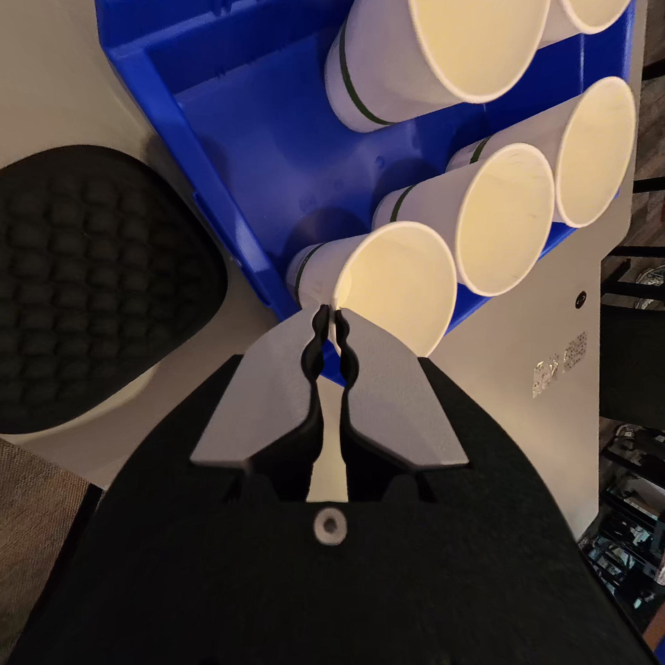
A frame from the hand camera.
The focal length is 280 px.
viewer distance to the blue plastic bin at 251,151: 198 mm
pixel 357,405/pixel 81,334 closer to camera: pixel 357,405
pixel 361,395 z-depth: 80 mm
